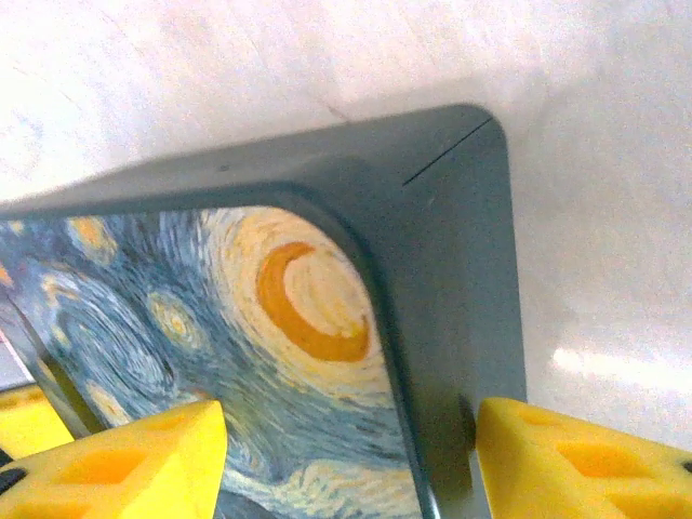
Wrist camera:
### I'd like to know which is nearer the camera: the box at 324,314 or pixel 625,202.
box at 324,314

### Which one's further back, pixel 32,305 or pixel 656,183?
pixel 32,305

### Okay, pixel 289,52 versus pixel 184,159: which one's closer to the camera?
pixel 289,52

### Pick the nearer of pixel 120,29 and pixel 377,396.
pixel 377,396

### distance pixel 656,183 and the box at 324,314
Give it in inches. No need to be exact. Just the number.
3

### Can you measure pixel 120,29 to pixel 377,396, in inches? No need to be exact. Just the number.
7

